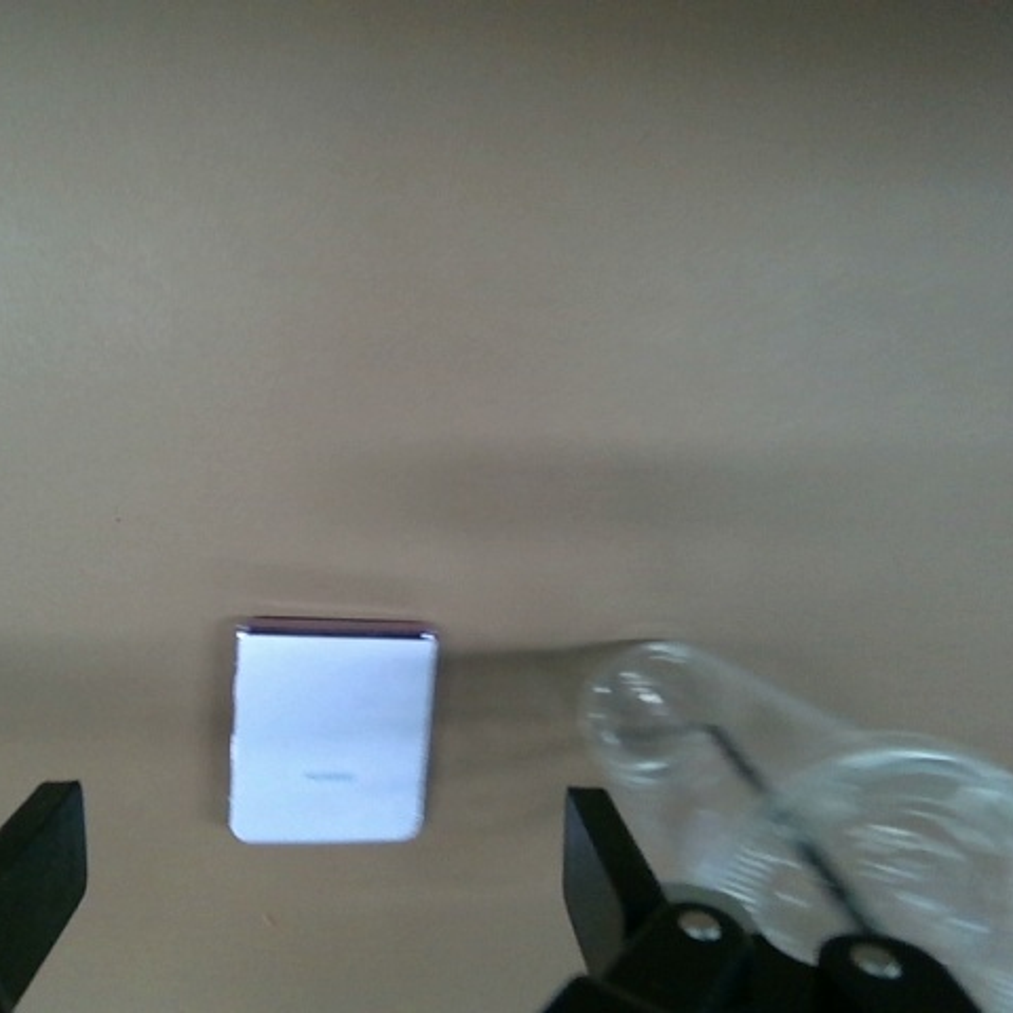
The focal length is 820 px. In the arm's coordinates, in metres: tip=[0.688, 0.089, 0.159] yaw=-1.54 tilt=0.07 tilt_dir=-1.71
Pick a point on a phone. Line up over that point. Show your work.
Phone: at (334, 731)
Spot straight below the gripper: (326, 611)
Error right in the picture ≈ 0.003 m
Error up in the picture ≈ -0.044 m
Picture right, in the arm's axes = (cos(yaw), sin(yaw)) = (cos(-1.54), sin(-1.54)) = (0.031, -1.000)
Picture up, in the arm's axes = (-sin(yaw), cos(yaw)) = (1.000, 0.031)
Move = error right × picture right + error up × picture up = 0.003 × (0.031, -1.000) + (-0.044) × (1.000, 0.031) = (-0.044, -0.004) m
Target = tip + move = (0.688, 0.089) + (-0.044, -0.004) = (0.644, 0.085) m
Distance to move = √((-0.044)² + (-0.004)²) = 0.044 m
Lined up already (within 0.02 m)? 0.044 ≥ 0.02, so no
